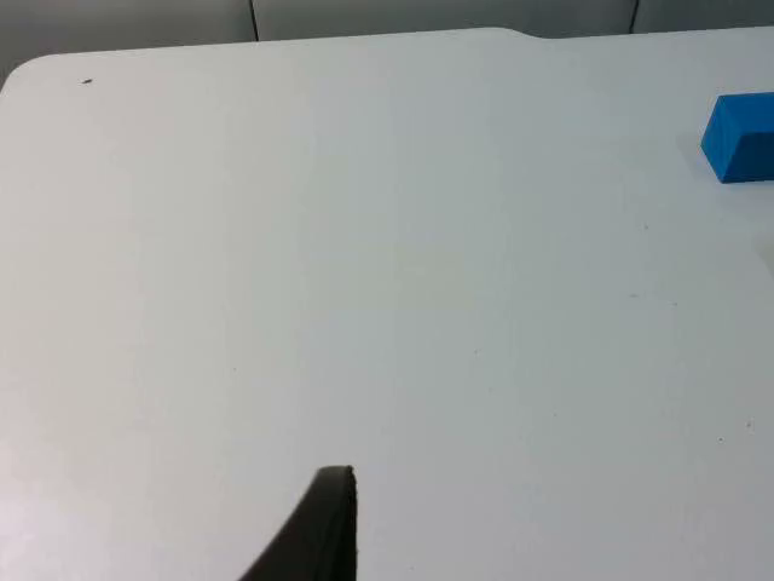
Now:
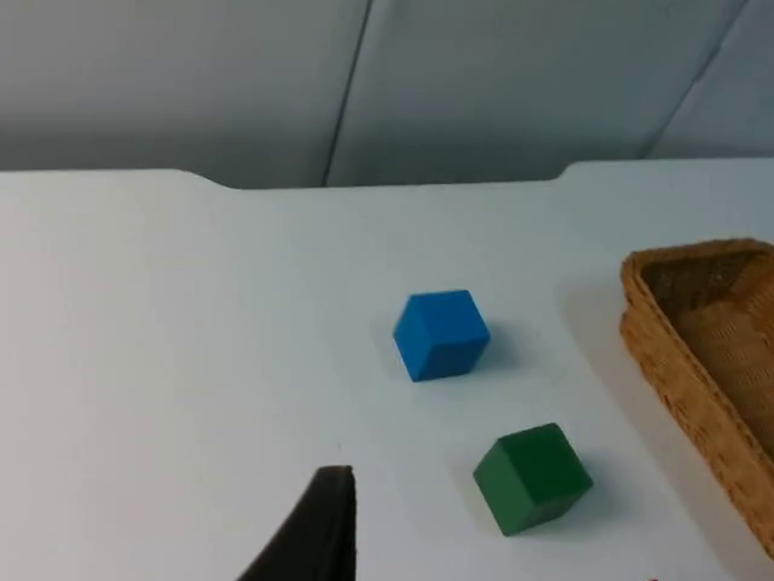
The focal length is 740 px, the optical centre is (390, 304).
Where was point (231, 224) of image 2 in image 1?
[545, 67]
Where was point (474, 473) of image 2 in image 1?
out of view
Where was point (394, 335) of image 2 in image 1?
[702, 146]
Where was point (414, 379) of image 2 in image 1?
[723, 180]
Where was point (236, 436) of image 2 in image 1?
[550, 213]
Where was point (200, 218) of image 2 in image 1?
[518, 64]
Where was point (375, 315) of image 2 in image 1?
[683, 132]
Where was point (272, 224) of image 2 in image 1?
[583, 66]
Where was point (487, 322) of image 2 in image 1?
out of view
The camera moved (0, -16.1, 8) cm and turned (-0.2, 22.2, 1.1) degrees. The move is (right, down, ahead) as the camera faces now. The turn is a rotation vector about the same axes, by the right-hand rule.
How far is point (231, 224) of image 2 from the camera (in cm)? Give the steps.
Match in image 1: (545, 67)
Lens distortion: small
Corrected for the turn = (545, 67) rotated by (0.2, -22.2, -1.1) degrees = (250, 65)
Shift in y = 65 - 224 = -159 px
Pixels from centre = 65 - 304 = -239 px
Depth = (focal length * move down - pixels from centre * move ahead) / shift = (740 * (-16.1) - (-239) * 8) / (-159) = (-11914 - (-1912)) / (-159) = -10002 / (-159) = 62.9 cm
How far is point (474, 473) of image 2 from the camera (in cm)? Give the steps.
Match in image 1: out of view, so can't triangulate
Estimated depth ~ 51.5 cm
